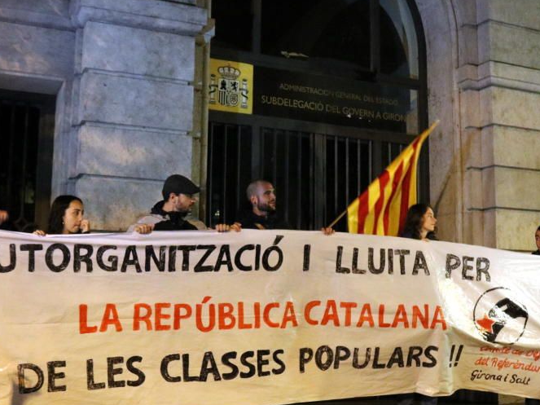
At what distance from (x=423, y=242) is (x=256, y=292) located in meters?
1.60

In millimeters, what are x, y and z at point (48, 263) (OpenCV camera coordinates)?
(-1562, 432, 4654)

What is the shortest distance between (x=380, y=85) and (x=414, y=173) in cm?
228

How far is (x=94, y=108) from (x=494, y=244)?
4.91m

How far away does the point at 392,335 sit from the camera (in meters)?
5.43

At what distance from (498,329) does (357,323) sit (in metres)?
1.35

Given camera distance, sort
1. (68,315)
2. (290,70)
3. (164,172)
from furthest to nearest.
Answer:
(290,70)
(164,172)
(68,315)

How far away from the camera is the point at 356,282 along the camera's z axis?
5460mm

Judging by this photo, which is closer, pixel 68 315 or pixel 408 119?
pixel 68 315

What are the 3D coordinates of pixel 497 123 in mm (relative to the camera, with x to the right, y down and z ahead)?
(2863, -994, 8303)

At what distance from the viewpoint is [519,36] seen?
28.3ft

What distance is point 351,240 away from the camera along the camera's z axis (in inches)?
218

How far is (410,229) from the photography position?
589 cm

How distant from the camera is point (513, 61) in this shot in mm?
8511

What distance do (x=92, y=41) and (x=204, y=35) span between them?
1.22 m

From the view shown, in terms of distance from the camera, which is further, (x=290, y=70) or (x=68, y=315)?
(x=290, y=70)

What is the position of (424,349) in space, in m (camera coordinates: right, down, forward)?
(1.30, 1.24, 5.49)

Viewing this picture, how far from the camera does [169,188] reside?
209 inches

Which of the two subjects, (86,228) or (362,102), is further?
(362,102)

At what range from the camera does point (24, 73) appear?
6.57m

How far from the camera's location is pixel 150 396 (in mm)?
4688

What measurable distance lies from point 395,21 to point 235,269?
551 centimetres

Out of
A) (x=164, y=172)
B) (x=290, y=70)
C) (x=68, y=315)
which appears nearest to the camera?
(x=68, y=315)
